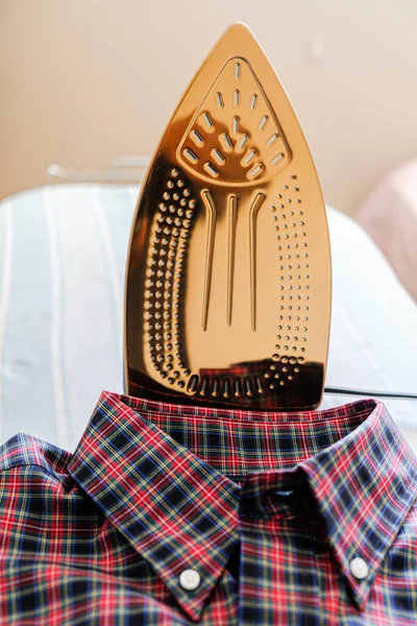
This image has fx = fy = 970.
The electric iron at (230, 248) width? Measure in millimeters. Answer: Probably around 114 mm.
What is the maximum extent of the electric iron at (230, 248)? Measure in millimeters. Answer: 220 mm.
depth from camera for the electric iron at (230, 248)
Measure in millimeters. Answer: The electric iron at (230, 248) sits about 558 mm away.
